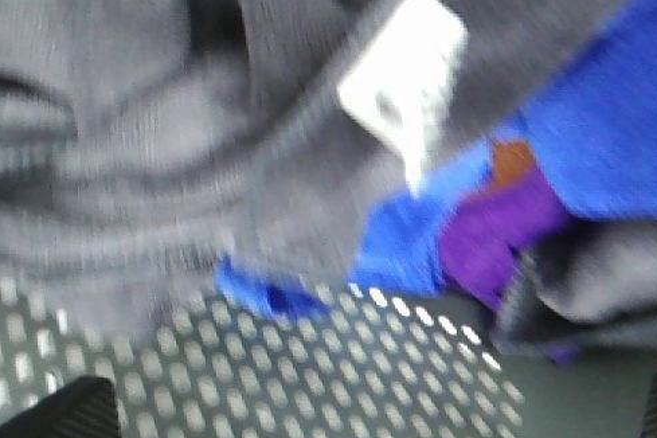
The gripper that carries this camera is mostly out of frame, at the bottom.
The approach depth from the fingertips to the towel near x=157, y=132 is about 70 mm.
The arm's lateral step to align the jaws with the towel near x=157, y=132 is 56 mm left.
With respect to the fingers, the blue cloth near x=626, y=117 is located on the right.
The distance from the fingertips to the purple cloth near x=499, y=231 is 144 mm.
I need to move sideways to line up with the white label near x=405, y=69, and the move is 4 mm right.
